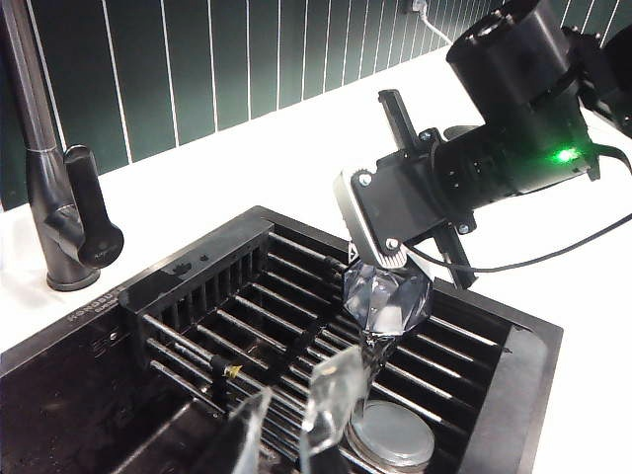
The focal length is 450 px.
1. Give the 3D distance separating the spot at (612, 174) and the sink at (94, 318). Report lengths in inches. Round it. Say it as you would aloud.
Thirty-four inches.
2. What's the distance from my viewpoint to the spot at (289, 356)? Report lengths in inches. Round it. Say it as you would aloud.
Nineteen inches.
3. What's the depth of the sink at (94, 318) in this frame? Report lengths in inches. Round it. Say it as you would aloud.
Sixteen inches.
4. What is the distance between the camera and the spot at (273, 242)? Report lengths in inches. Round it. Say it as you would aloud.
Twenty-two inches.
